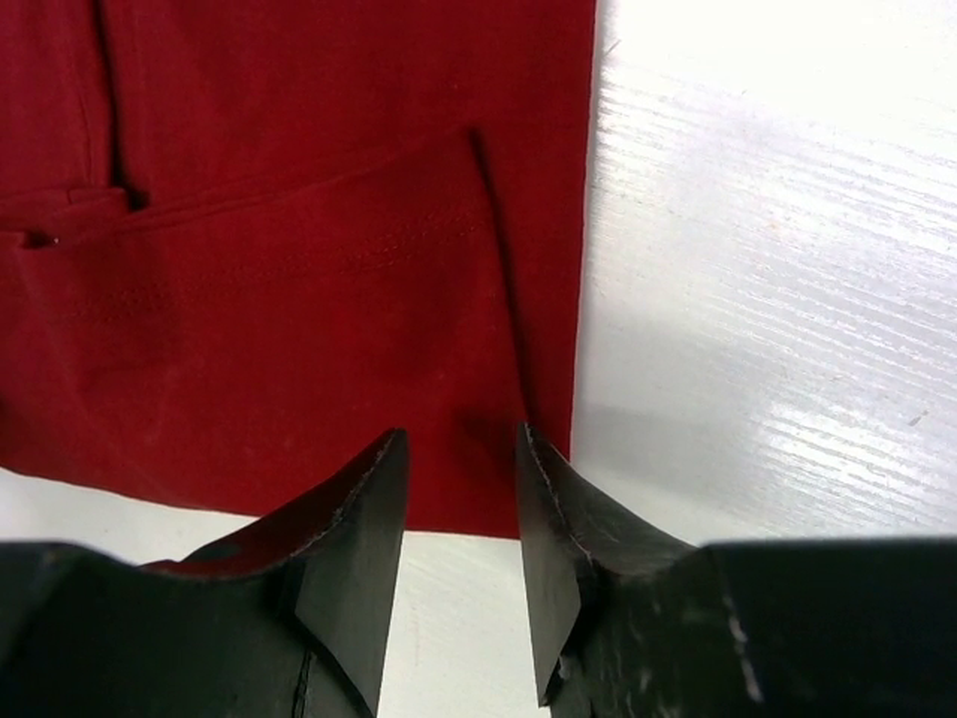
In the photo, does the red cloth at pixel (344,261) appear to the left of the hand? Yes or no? Yes.
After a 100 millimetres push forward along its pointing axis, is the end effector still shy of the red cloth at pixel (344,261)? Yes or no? No.
